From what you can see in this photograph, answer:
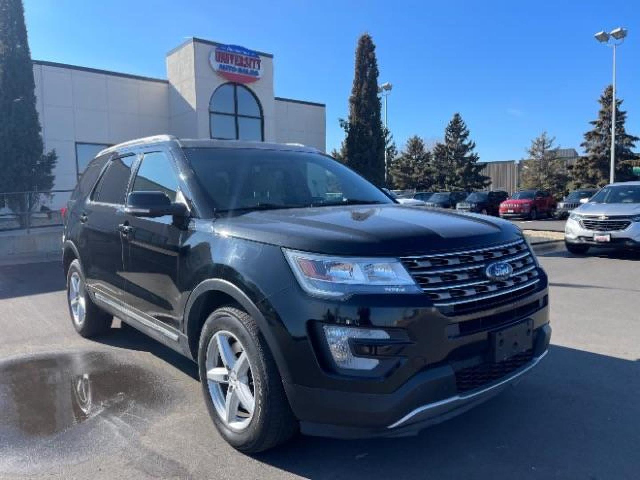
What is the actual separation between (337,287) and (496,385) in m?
1.07

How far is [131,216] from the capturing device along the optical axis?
407 centimetres

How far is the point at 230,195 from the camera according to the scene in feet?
11.7

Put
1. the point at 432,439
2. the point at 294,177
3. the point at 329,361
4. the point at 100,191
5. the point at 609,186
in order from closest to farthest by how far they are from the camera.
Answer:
1. the point at 329,361
2. the point at 432,439
3. the point at 294,177
4. the point at 100,191
5. the point at 609,186

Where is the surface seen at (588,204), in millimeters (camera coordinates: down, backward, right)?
(-830, -11992, 6219)

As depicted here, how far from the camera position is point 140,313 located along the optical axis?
411 centimetres

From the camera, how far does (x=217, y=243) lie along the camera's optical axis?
10.2 ft

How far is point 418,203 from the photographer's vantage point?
5145 mm

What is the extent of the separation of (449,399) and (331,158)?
2742 mm

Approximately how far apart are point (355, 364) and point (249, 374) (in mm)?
795

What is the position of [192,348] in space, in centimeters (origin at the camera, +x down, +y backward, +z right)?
(73, -347, -85)

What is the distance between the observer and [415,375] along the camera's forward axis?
8.23 feet

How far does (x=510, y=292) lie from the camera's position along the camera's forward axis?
293 centimetres

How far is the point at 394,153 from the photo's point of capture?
48750mm

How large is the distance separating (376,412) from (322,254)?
80cm

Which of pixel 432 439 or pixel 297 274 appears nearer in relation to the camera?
pixel 297 274

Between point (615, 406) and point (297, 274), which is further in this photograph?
point (615, 406)

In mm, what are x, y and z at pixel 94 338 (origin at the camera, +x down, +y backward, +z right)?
(1026, -5367, -2336)

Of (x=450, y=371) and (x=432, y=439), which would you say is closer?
(x=450, y=371)

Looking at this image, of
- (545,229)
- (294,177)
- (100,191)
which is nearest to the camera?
(294,177)

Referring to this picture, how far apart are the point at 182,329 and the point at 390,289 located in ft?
5.44

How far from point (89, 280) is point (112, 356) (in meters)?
0.77

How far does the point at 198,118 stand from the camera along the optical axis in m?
20.6
